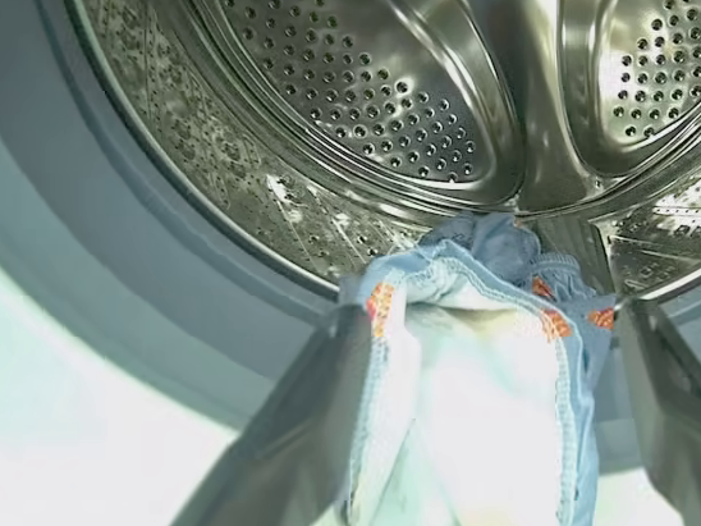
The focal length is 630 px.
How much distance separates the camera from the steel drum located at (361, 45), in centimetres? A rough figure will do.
about 49 centimetres
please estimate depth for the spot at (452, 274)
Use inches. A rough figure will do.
about 10 inches
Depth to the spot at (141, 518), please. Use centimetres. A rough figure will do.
about 25 centimetres
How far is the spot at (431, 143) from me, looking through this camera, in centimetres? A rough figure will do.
about 51 centimetres
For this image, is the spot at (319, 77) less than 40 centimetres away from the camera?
nope
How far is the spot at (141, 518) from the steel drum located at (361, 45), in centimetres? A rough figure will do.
about 36 centimetres
